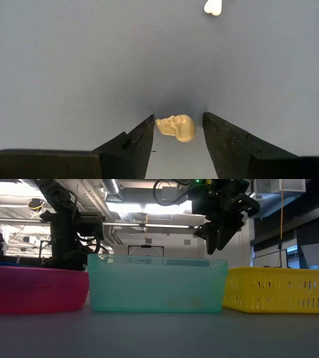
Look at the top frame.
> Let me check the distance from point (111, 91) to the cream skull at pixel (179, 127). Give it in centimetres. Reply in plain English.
The distance is about 4.9 cm.
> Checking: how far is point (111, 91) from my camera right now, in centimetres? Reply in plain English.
I'd say 10.4 cm.
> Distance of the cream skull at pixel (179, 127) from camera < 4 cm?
nope
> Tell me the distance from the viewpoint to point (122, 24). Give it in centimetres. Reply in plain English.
9.3 cm from the camera.
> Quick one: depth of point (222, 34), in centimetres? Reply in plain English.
9.3 cm from the camera.
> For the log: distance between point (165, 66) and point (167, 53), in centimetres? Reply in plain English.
About 0.8 cm apart.
